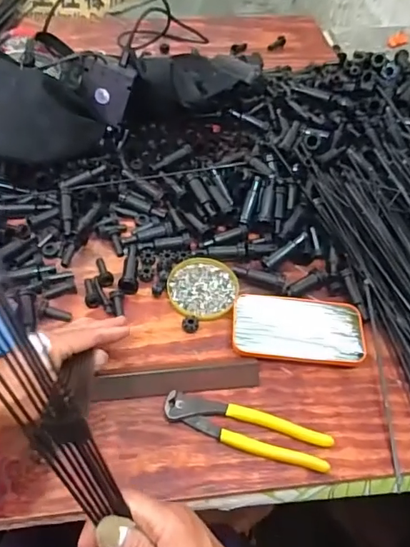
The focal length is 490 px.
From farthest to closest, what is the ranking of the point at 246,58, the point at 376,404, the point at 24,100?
the point at 246,58
the point at 24,100
the point at 376,404

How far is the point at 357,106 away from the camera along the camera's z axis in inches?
30.96

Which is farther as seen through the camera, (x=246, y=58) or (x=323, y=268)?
(x=246, y=58)

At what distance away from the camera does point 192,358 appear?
1.745 ft

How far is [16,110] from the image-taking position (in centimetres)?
61.4

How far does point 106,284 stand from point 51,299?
6.7 centimetres

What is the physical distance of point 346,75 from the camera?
2.805ft

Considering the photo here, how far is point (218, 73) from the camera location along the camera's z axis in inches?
31.18

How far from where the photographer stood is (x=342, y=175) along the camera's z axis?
2.277 feet

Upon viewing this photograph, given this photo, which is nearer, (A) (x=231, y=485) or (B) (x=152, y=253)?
(A) (x=231, y=485)

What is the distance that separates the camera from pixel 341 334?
560 mm

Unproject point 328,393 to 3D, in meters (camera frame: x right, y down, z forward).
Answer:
(0.132, 0.129, 0.528)

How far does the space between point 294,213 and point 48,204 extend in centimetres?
32.5

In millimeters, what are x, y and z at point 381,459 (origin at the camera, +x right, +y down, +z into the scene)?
(175, 185, 490)

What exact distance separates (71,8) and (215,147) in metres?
1.057

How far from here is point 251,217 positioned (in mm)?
644

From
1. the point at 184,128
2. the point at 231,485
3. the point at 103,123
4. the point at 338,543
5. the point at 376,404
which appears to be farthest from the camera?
the point at 338,543

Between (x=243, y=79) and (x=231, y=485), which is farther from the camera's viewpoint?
(x=243, y=79)

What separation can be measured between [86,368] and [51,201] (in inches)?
10.98

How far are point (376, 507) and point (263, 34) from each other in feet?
3.428

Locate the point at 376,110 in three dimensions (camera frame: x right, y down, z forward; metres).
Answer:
(0.265, -0.254, 0.782)

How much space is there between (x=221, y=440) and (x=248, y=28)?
84.6 centimetres

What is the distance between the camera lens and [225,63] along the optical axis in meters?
0.811
